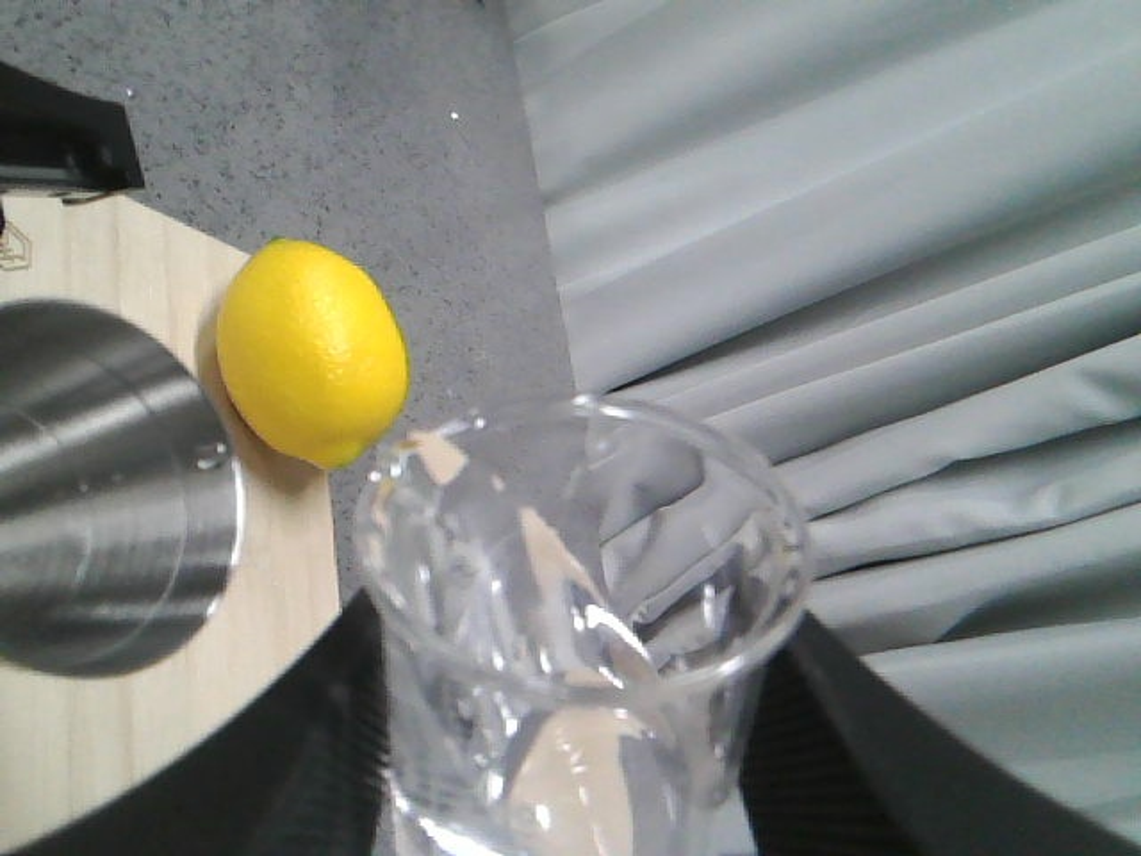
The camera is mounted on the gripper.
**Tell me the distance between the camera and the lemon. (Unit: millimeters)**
304

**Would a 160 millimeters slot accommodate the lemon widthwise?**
Yes

